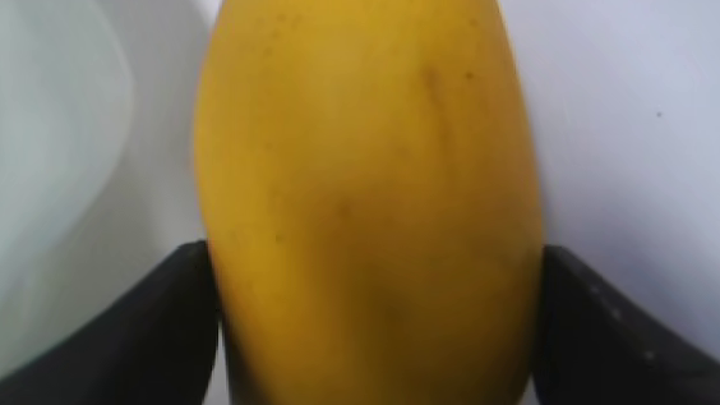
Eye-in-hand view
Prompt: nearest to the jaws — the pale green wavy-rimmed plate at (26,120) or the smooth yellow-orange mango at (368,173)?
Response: smooth yellow-orange mango

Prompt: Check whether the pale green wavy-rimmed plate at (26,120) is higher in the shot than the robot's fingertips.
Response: yes

